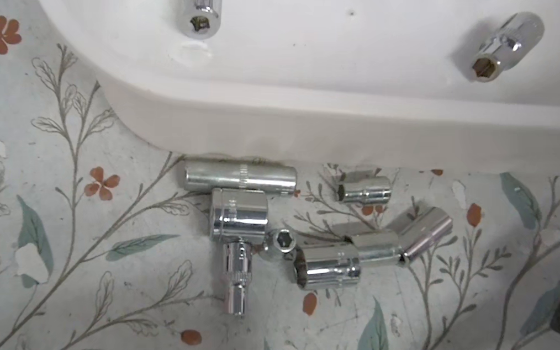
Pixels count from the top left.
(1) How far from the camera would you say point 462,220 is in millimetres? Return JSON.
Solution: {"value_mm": 174}
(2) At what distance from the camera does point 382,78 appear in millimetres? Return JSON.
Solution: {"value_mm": 182}
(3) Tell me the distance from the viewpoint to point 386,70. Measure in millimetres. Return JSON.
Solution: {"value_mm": 184}
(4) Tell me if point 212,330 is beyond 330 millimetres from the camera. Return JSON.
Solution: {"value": false}
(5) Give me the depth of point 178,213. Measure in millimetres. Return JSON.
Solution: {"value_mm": 145}
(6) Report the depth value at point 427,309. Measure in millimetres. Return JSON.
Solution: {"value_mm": 158}
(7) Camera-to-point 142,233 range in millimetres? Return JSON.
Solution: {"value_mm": 139}
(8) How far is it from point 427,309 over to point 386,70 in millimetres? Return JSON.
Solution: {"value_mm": 97}
